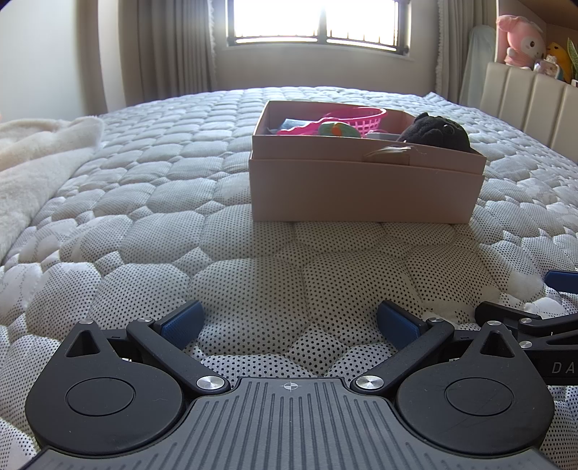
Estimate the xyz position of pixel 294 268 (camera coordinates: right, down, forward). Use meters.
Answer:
(0.004, 0.019, 0.174)

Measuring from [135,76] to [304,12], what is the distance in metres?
1.279

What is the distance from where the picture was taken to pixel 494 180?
0.308 m

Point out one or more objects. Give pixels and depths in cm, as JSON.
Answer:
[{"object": "pink box", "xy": [365, 192], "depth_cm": 19.7}, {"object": "bed", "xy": [143, 203], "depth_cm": 24.8}, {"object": "black plush", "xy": [436, 131], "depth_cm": 18.6}]

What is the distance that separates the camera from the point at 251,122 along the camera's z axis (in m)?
0.493

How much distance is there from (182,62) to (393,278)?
75.56 inches

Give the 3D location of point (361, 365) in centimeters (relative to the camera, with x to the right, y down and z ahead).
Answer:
(3.5, 6.2, 11.9)

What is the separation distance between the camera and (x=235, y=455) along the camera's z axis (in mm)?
38

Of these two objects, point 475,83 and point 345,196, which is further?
point 475,83

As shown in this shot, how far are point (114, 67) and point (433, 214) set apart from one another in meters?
1.532

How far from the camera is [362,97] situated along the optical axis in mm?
817

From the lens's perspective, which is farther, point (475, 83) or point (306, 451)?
point (475, 83)

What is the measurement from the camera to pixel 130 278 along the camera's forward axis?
16.4 centimetres

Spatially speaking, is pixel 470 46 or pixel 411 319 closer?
pixel 411 319

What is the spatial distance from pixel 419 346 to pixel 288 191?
15.0cm

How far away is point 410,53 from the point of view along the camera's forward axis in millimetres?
1595

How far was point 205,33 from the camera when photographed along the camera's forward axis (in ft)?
4.394

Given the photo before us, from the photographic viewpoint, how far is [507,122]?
37.11 inches
